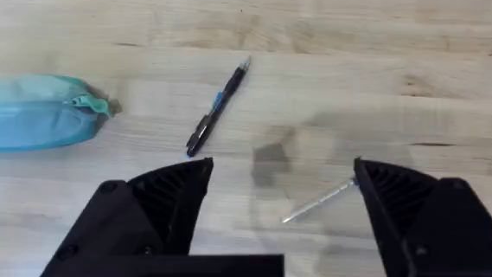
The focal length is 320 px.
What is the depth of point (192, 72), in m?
0.405
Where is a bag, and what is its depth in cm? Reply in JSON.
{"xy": [50, 109], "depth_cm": 34.2}
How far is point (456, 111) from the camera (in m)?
0.389
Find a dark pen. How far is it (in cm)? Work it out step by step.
Position in the image: (208, 121)
Edge pixels: (187, 155), (246, 60)
Span in pixels = sqrt((246 - 187)**2 + (155 - 60)**2) = 112 px
Real span ~ 14.0 cm
Distance from the camera = focal length * real span / span in pixels = 320 * 14.0 / 112 = 40.0 cm
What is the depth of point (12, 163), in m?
0.415
